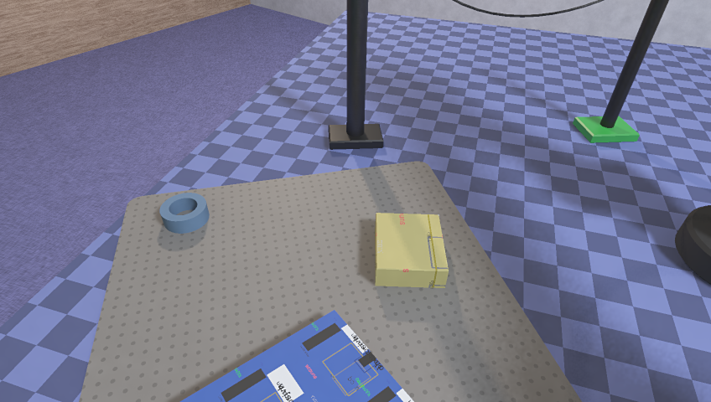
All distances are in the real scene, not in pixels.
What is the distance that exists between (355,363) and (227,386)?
10.2 centimetres

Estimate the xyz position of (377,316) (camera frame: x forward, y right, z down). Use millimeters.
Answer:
(426, 21, 111)

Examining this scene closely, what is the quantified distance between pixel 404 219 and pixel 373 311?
0.114 metres

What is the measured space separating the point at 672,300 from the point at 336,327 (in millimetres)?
345

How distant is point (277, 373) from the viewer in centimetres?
35.6

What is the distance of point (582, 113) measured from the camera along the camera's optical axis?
2.486ft

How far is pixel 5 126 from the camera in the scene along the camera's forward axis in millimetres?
2329

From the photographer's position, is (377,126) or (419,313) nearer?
(419,313)

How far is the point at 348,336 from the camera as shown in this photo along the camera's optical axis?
383 millimetres

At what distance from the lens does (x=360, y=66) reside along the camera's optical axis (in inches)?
23.24

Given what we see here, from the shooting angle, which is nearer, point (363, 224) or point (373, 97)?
point (363, 224)

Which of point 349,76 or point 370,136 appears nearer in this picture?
point 349,76

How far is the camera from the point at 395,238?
0.471 m

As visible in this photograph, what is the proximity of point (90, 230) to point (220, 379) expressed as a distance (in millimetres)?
1655

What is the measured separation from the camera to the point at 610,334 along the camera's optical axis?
416mm

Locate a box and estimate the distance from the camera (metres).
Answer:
(409, 251), 0.456 metres

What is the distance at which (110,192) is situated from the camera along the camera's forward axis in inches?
75.20

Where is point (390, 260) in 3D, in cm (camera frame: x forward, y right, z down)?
(44.6, 3.5, 6.1)
